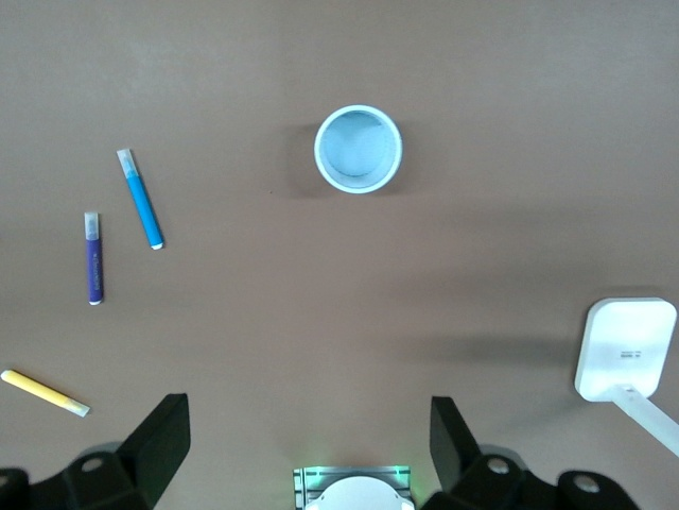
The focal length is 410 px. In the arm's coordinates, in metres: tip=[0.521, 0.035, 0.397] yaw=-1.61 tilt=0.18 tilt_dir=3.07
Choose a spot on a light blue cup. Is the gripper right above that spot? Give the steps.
Light blue cup: pixel (359, 143)
Where the gripper would land: (331, 214)
Gap right in the image ≈ 0.036 m
Gap up in the image ≈ 0.090 m
Image right, in the arm's axes = (cos(yaw), sin(yaw)) = (cos(-1.61), sin(-1.61)) = (-0.039, -0.999)
Image up, in the arm's axes = (-sin(yaw), cos(yaw)) = (0.999, -0.039)
Move = gap right * image right + gap up * image up = 0.036 * (-0.039, -0.999) + 0.090 * (0.999, -0.039) = (0.089, -0.039) m
Target = tip + move = (0.521, 0.035) + (0.089, -0.039) = (0.610, -0.004) m
Length of the move = sqrt(0.089^2 + (-0.039)^2) = 0.097 m
Lined up (within 0.02 m)? 0.097 >= 0.02, so no
